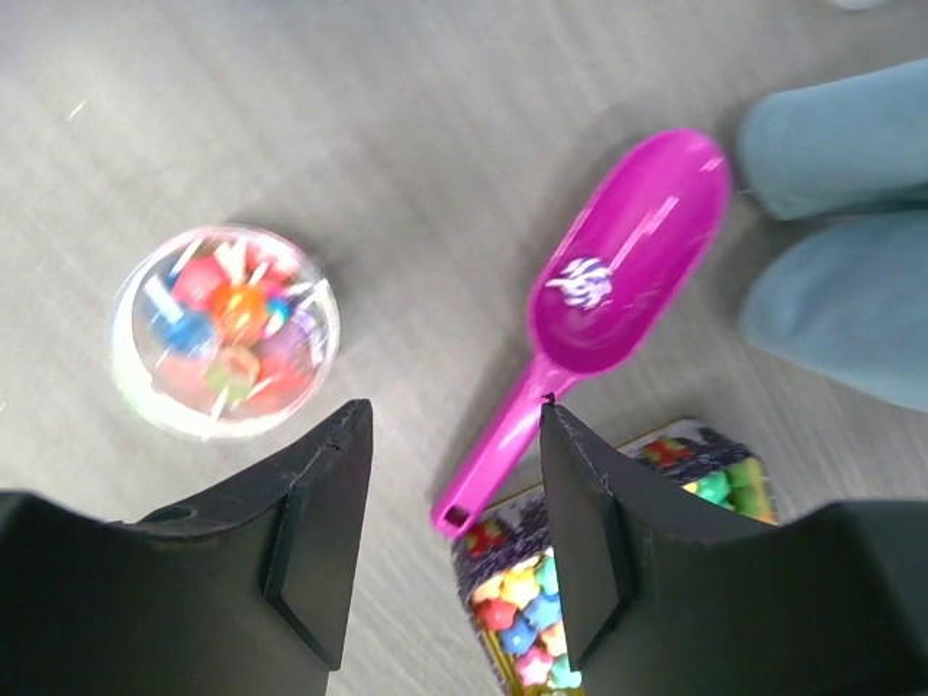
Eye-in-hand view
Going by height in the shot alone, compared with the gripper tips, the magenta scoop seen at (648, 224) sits higher.
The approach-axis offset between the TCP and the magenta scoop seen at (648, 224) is 13.5 cm.
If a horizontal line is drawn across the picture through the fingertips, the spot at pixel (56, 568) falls below it.
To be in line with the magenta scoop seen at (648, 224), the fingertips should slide 8.8 cm to the right.
